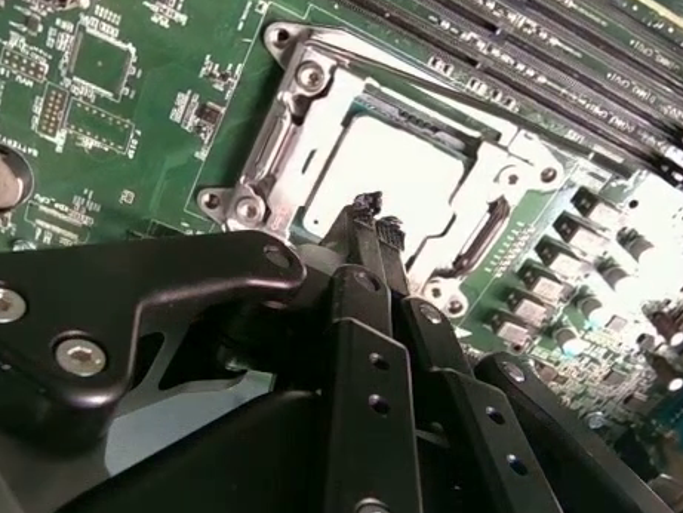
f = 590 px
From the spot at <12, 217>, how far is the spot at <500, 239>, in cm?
16.6
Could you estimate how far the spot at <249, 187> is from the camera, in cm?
18.5
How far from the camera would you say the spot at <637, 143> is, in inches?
7.2
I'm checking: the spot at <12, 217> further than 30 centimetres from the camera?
No
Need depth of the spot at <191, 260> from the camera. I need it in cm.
9.8
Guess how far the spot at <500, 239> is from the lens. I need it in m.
0.202
